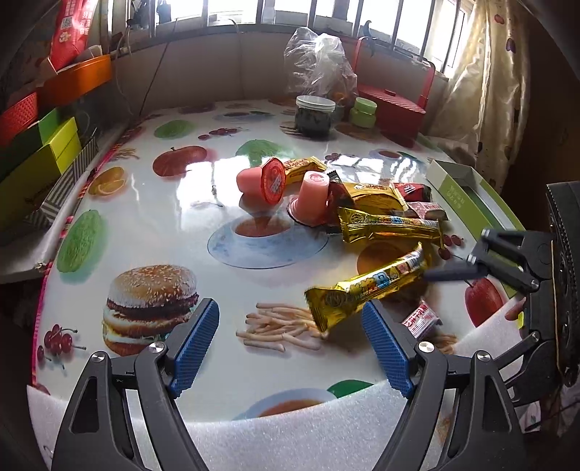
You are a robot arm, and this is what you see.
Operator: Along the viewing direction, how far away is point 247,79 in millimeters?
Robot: Approximately 466 mm.
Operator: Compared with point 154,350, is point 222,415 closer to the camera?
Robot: No.
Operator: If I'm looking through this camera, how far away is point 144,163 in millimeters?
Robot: Approximately 266 mm.
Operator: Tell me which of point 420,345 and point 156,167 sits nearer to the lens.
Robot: Point 420,345.
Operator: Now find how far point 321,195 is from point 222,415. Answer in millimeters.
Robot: Approximately 196 mm.
